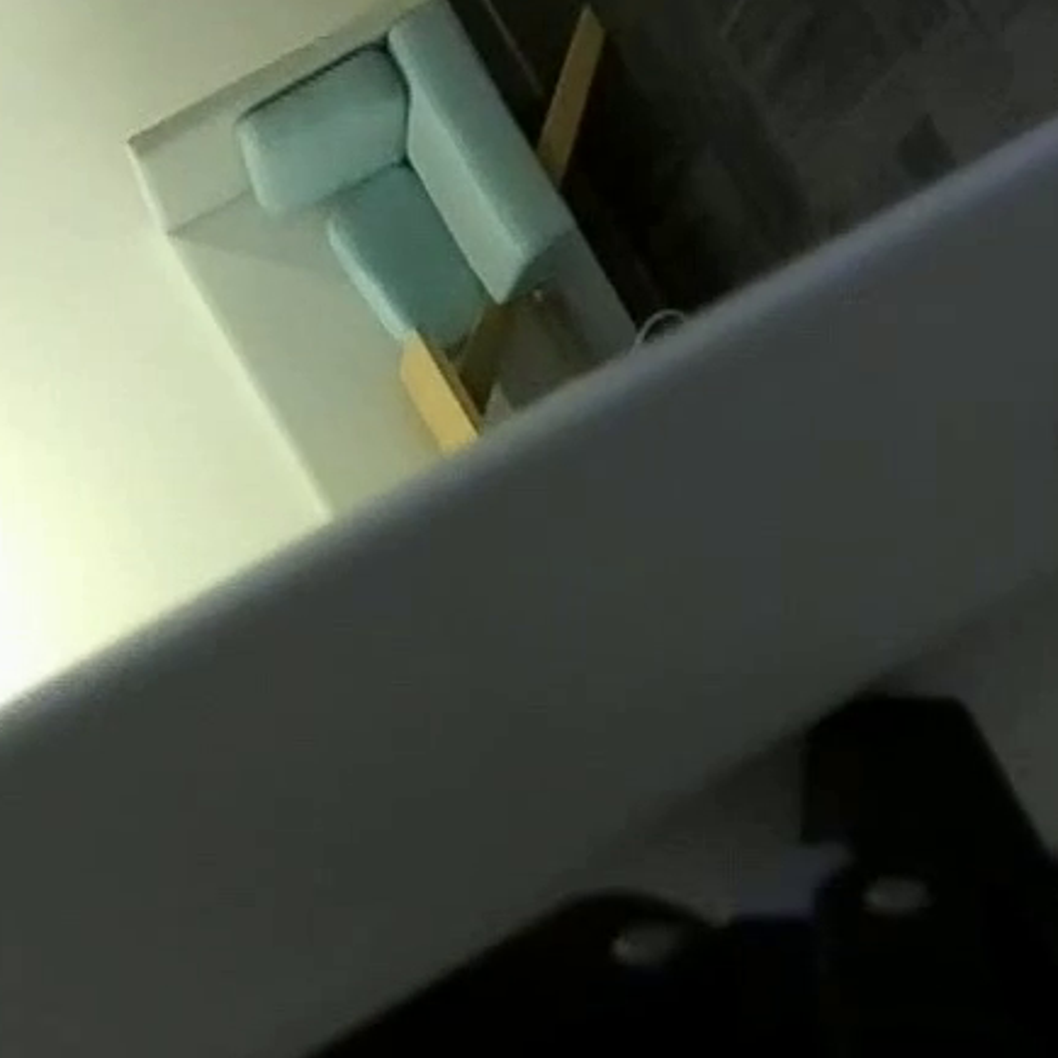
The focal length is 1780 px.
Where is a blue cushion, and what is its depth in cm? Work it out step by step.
Location: (324, 132)
Edges: (249, 174), (404, 92)
Size in pixels = sqrt((404 - 249)**2 + (174 - 92)**2) = 175 px
Actual size ~ 32.8 cm
Distance from the camera = focal length * actual size / size in pixels = 1780 * 32.8 / 175 = 333.6 cm
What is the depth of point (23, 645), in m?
3.614
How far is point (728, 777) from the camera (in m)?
0.166
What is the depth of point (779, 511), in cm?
15.7
